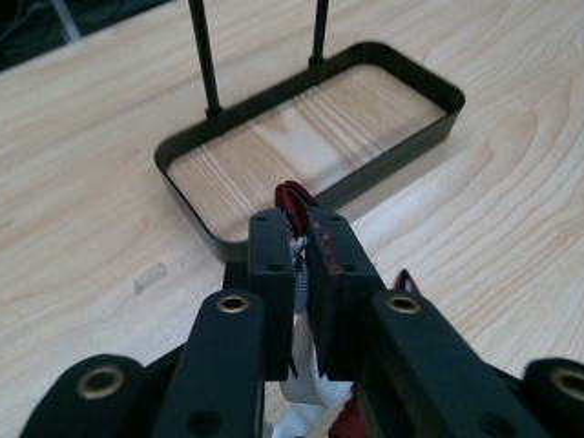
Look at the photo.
1. Estimate the camera's range to the tray at column 393, row 168. [mm] Number only.
270
